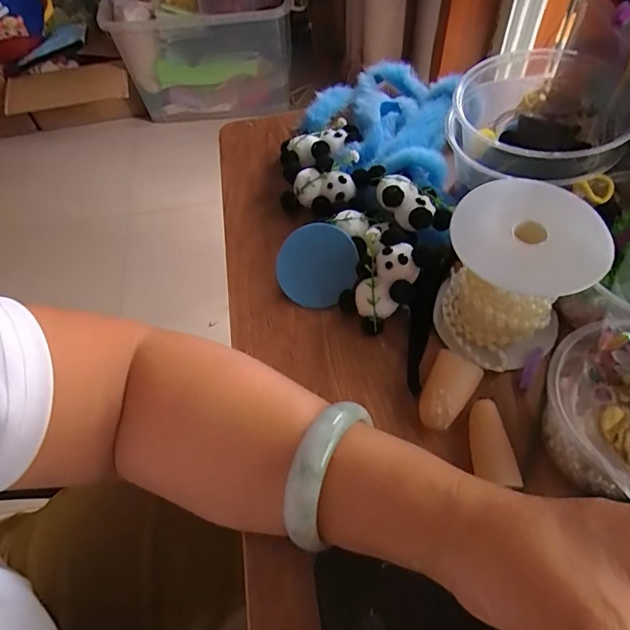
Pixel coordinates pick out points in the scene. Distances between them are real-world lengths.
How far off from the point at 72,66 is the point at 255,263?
136.0cm

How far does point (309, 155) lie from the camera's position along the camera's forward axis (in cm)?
37.2

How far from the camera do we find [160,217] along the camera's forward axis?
1380 millimetres

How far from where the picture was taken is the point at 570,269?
22.8cm

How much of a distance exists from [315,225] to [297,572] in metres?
0.214

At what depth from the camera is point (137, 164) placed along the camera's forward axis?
1.438 m

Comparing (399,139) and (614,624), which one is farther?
(399,139)

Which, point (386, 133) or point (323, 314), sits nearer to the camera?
point (323, 314)

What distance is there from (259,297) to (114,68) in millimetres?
1338

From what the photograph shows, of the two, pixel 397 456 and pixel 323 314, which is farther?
pixel 323 314

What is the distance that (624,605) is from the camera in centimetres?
14.3

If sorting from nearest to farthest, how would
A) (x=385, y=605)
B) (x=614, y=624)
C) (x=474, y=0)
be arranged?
(x=614, y=624), (x=385, y=605), (x=474, y=0)

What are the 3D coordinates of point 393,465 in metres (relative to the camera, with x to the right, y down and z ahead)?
(0.033, 0.064, 0.201)

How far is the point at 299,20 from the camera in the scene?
1296 millimetres

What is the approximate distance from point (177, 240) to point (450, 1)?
912mm

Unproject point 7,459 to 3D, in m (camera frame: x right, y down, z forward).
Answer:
(-0.137, 0.064, 0.210)

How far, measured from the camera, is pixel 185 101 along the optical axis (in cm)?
141.8

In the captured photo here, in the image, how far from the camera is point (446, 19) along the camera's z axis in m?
1.046

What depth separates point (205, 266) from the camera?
1.375 meters

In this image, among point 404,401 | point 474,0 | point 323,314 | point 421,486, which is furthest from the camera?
point 474,0

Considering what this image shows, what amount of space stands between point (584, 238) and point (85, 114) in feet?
5.076

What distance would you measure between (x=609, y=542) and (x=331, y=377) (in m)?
0.172

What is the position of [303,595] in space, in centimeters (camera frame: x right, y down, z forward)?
(-0.6, 13.8, 23.3)
